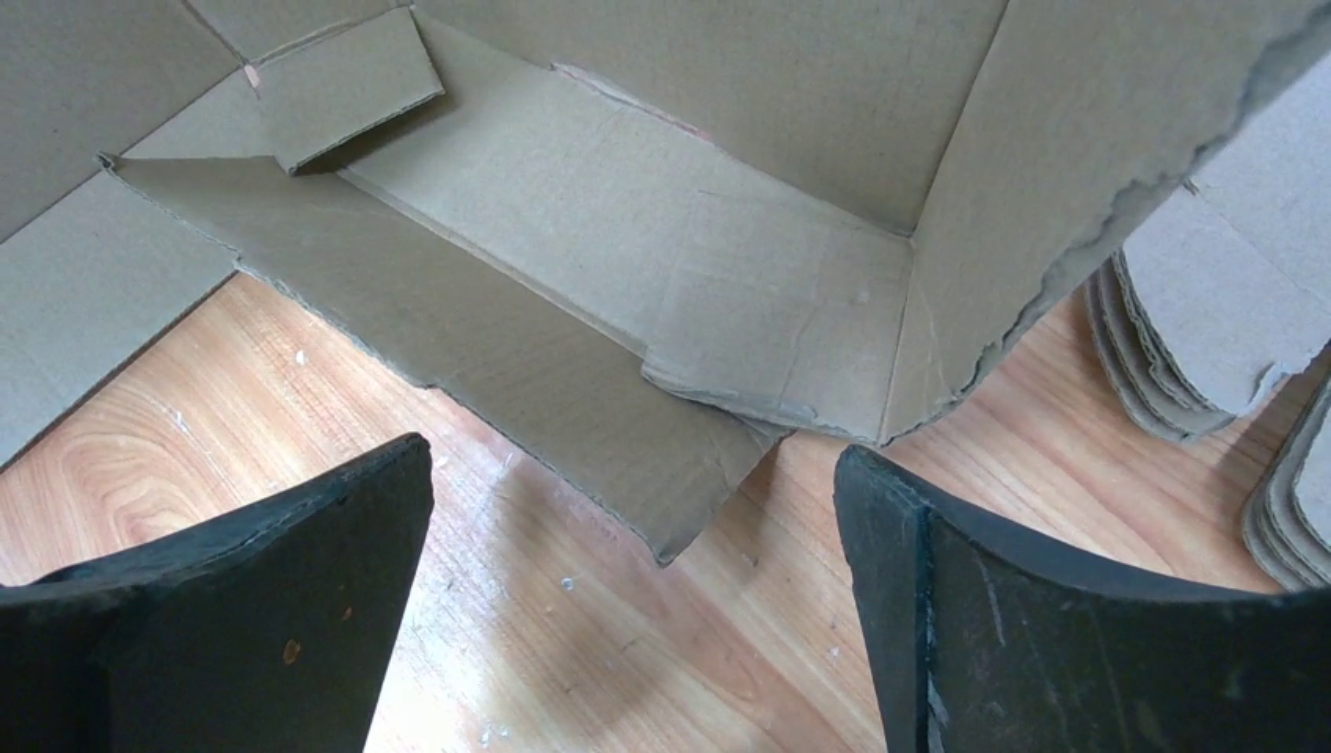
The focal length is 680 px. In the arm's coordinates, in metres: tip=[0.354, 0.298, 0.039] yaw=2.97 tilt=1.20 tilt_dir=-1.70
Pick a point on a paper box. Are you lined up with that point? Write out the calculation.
Paper box: pixel (755, 203)
Where the gripper would land if lowered straight down: (631, 453)
Gap right in the image: about 0.030 m
Gap up in the image: about 0.072 m
Image right, in the arm's axes = (cos(yaw), sin(yaw)) = (cos(2.97), sin(2.97)) = (-0.985, 0.171)
Image up, in the arm's axes = (-sin(yaw), cos(yaw)) = (-0.171, -0.985)
Move = gap right * image right + gap up * image up = 0.030 * (-0.985, 0.171) + 0.072 * (-0.171, -0.985) = (-0.042, -0.066) m
New position = tip + move = (0.354, 0.298) + (-0.042, -0.066) = (0.312, 0.232) m
Distance to move = sqrt((-0.042)^2 + (-0.066)^2) = 0.078 m
Lined up (within 0.02 m)? 0.078 >= 0.02, so no
